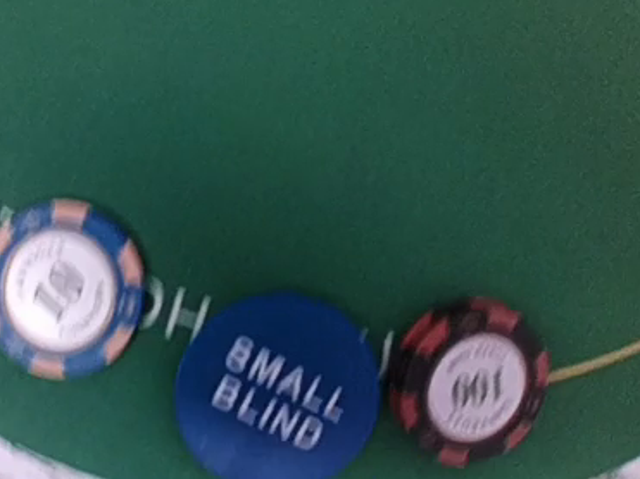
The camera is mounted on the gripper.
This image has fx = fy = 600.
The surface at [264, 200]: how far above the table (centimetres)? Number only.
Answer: 0
